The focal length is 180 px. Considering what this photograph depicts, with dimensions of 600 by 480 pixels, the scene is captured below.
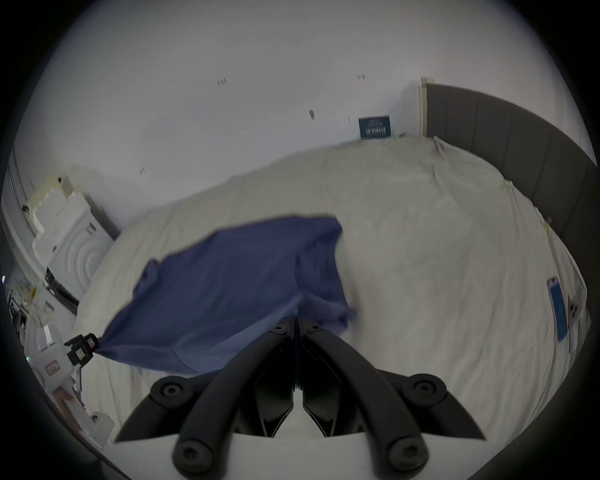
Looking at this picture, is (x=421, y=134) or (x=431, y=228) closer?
(x=431, y=228)

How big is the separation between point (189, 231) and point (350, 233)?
1.675 feet

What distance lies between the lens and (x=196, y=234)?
1.637 feet

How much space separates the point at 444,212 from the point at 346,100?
0.677 meters

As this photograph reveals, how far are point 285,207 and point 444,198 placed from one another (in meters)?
0.415

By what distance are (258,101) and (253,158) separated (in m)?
0.281

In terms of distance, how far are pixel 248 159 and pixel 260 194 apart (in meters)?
0.368

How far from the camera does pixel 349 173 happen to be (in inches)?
20.29

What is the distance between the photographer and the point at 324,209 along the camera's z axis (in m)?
0.417

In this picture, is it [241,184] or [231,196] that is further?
[241,184]

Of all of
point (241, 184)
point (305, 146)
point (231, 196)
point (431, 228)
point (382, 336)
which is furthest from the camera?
point (305, 146)

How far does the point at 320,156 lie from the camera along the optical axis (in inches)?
26.42

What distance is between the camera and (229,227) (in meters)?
0.432

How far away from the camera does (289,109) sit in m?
0.657

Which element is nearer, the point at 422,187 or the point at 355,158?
the point at 422,187

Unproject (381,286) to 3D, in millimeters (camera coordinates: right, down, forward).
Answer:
(127, 72, 253)

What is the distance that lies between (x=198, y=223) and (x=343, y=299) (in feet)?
1.740

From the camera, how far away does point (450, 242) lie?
0.260 m

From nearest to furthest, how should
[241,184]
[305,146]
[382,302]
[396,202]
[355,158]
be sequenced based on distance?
[382,302] < [396,202] < [355,158] < [241,184] < [305,146]

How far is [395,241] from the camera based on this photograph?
302 mm

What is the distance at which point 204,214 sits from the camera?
0.584 m

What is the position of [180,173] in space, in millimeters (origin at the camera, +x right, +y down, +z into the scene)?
(-652, -366, 779)

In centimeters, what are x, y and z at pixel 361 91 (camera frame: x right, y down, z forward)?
(28.3, -69.3, 60.2)
